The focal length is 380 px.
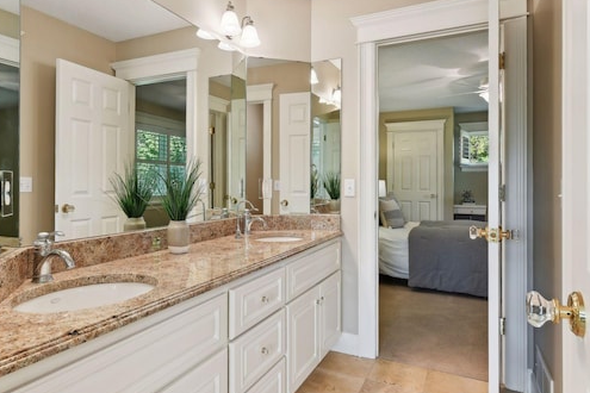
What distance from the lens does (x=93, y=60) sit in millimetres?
1519

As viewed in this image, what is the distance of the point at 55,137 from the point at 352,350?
2248 mm

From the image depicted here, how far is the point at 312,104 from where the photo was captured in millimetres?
2772

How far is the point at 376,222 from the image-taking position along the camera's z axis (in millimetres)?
2656

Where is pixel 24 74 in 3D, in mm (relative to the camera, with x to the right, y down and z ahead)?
(-933, -421, 1243)

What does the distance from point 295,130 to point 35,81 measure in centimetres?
175

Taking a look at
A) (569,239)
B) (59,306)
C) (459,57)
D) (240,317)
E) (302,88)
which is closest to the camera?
(569,239)

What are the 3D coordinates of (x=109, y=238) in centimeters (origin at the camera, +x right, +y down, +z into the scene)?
(-77, 18, 153)

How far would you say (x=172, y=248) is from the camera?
1729 millimetres

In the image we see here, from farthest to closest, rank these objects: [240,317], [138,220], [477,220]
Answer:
1. [477,220]
2. [138,220]
3. [240,317]

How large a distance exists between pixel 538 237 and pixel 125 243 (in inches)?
81.8

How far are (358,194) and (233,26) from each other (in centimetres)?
136

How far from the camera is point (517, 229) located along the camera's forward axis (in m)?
2.22

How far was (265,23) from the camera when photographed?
2.68 m

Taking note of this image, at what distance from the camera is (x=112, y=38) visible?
5.24 ft

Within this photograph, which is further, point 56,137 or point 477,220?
point 477,220

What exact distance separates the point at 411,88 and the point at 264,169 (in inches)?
137

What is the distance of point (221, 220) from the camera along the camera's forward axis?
2.36m

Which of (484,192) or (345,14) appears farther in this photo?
(484,192)

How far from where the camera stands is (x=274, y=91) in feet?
8.95

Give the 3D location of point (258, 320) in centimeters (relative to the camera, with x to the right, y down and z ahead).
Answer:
(-16, 51, 157)

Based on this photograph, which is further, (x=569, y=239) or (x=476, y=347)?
(x=476, y=347)

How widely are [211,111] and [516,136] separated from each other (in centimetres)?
174
